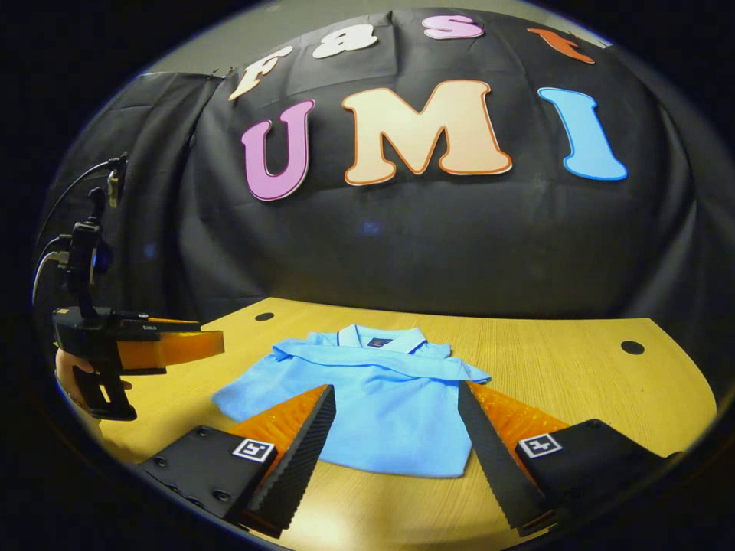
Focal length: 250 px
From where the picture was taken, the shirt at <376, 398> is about 0.28 m away.
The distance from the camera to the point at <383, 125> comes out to 0.45 m.
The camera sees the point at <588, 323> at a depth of 0.35 m.
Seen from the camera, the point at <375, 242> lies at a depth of 0.54 m.
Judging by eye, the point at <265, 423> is 0.09 m from the camera.
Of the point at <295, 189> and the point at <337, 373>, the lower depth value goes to the point at <337, 373>.
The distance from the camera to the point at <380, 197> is 0.51 m.
